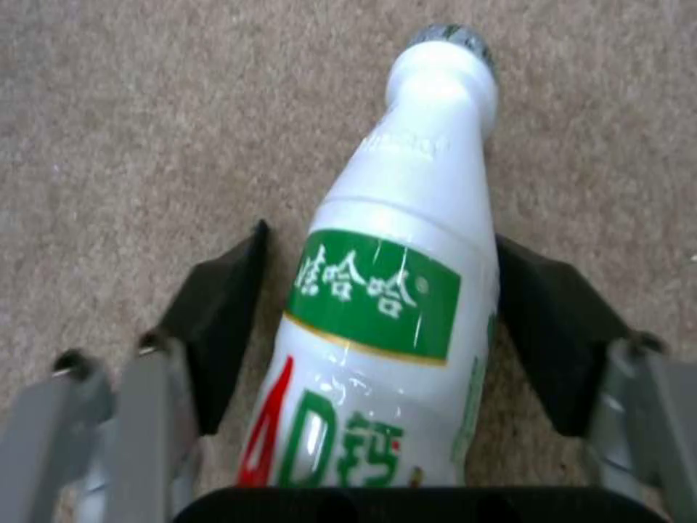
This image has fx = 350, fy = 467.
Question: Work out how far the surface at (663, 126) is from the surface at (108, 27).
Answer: about 228 millimetres

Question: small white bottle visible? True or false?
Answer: true

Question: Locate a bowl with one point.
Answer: not in the image

